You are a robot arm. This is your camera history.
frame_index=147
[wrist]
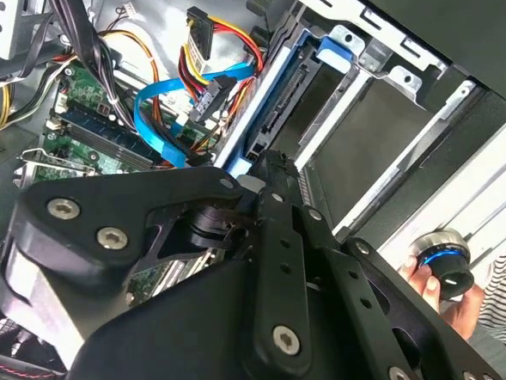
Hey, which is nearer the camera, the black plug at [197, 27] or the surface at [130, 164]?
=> black plug at [197, 27]
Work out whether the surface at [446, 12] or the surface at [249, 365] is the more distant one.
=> surface at [446, 12]
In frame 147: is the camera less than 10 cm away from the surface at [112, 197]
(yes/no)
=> Yes.
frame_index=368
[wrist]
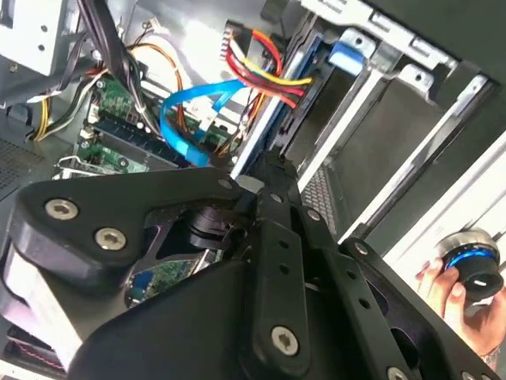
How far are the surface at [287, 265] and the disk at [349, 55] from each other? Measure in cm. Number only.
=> 12.2
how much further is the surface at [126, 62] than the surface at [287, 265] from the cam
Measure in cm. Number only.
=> 16.2
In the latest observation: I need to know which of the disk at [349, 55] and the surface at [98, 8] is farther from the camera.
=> surface at [98, 8]
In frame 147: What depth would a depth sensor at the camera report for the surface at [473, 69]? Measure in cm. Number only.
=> 14.7
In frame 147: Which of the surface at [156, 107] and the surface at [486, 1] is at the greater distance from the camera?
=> surface at [156, 107]
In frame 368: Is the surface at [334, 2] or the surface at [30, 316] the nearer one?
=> surface at [30, 316]
